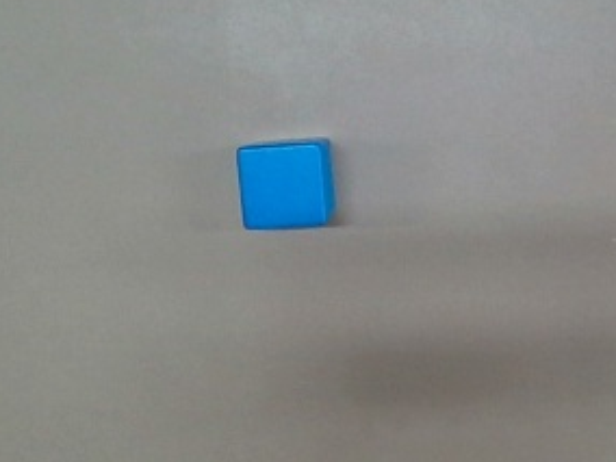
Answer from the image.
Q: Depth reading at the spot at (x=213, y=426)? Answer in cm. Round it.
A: Around 59cm.
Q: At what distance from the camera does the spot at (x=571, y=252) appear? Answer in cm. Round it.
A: Around 53cm.
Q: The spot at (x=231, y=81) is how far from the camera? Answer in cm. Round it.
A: Around 55cm.
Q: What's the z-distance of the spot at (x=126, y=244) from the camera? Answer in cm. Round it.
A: Around 57cm.
